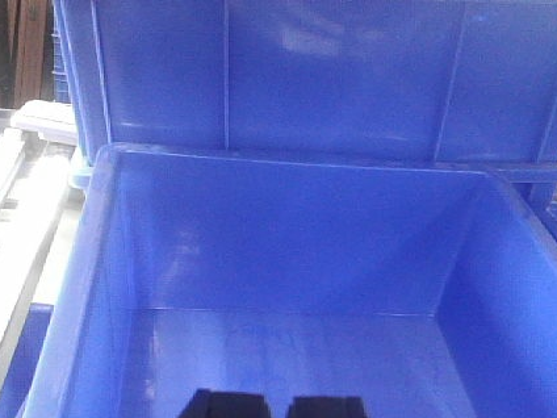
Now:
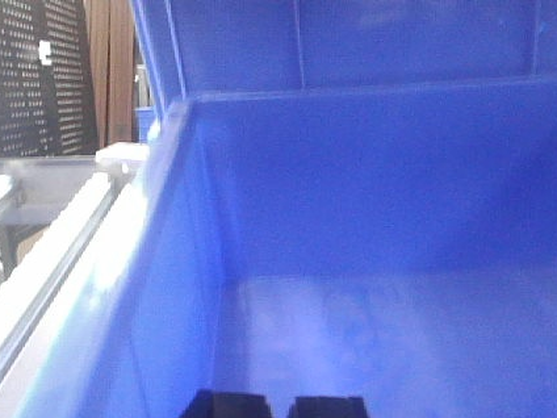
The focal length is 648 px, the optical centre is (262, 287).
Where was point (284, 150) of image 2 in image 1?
[203, 201]
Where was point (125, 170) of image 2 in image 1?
[41, 137]
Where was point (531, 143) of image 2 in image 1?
[424, 220]
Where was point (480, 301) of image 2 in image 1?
[361, 353]
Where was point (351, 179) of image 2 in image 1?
[263, 232]
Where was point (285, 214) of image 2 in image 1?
[199, 255]
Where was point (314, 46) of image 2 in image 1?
[241, 108]
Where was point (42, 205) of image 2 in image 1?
out of view
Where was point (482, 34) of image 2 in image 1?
[396, 118]
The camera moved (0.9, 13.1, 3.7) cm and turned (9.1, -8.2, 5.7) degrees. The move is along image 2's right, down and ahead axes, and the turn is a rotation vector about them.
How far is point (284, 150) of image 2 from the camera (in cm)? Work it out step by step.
Match in image 1: (203, 201)
Lens distortion: small
Without the rotation = (203, 201) rotated by (-9.1, 8.2, -5.7) degrees = (293, 306)
Disparity in y = 306 - 150 = 156 px
Pixels from centre = 306 - 287 = 19 px
Depth = (focal length * move down - pixels from centre * move ahead) / disparity = (648 * 13.1 - 19 * 3.7) / 156 = (8488.8 - 70.3) / 156 = 8418.5 / 156 = 54.0 cm
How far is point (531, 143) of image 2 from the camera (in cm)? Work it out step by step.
Match in image 1: (424, 220)
Lens distortion: small
Without the rotation = (424, 220) rotated by (-9.1, 8.2, -5.7) degrees = (523, 301)
Disparity in y = 301 - 143 = 158 px
Pixels from centre = 301 - 287 = 14 px
Depth = (focal length * move down - pixels from centre * move ahead) / disparity = (648 * 13.1 - 14 * 3.7) / 158 = (8488.8 - 51.8) / 158 = 8437 / 158 = 53.4 cm
